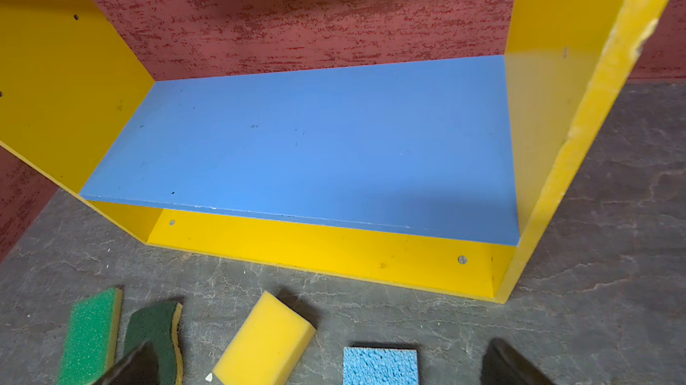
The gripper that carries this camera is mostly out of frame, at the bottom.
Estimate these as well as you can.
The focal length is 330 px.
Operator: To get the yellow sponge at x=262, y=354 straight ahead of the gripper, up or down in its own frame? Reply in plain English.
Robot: For pointing at the yellow sponge at x=262, y=354, the required vertical shift in the gripper frame is down.
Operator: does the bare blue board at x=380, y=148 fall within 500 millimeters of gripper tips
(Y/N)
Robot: Y
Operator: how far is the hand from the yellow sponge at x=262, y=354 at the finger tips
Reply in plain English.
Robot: The gap from the gripper tips to the yellow sponge at x=262, y=354 is around 302 millimeters.
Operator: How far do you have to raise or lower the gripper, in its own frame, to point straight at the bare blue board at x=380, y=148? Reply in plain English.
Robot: In the gripper's frame, the vertical correction needed to align with the bare blue board at x=380, y=148 is 35 millimeters down.
